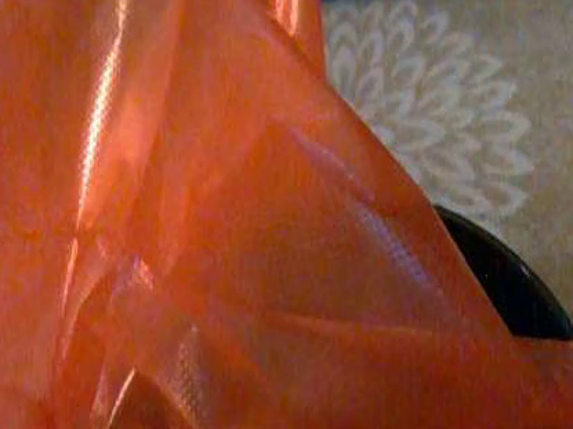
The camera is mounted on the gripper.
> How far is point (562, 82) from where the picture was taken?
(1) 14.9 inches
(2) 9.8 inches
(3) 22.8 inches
(3)
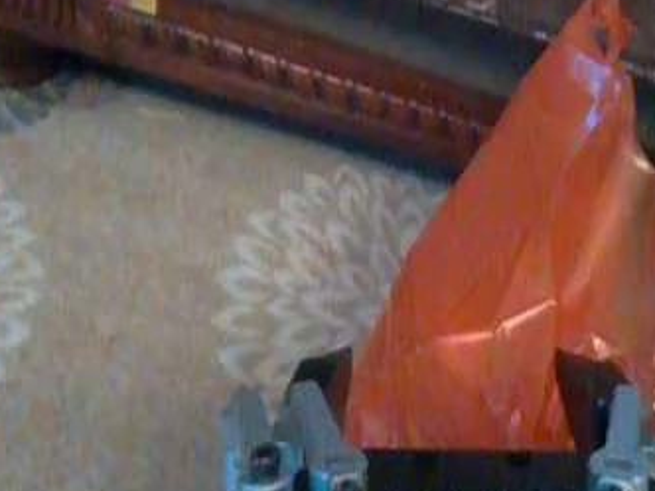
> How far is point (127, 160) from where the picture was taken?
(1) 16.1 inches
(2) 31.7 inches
(2)
